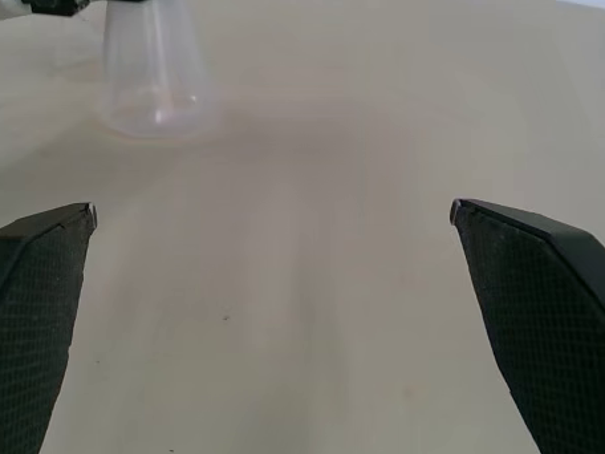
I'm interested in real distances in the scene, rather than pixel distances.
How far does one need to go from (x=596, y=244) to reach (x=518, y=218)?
0.041 ft

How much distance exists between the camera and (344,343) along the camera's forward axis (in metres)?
0.217

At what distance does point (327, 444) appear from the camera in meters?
0.183

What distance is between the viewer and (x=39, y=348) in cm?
7.3

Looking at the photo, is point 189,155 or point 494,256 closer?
point 494,256

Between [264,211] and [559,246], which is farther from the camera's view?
[264,211]

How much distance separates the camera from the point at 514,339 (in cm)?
8.5

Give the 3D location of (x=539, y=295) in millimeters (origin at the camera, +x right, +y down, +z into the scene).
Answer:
(33, 10, 78)

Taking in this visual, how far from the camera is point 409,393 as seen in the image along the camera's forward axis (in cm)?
19.9

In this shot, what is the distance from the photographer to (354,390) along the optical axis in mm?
200

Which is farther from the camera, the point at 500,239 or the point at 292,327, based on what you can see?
the point at 292,327

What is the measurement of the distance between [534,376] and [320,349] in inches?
5.45

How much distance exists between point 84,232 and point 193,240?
0.165 meters

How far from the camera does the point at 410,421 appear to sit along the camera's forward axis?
0.190 m

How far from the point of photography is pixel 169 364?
0.203 meters

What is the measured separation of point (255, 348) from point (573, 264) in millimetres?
155

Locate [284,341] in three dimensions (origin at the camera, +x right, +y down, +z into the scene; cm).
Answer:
(-0.8, 4.6, 21.6)
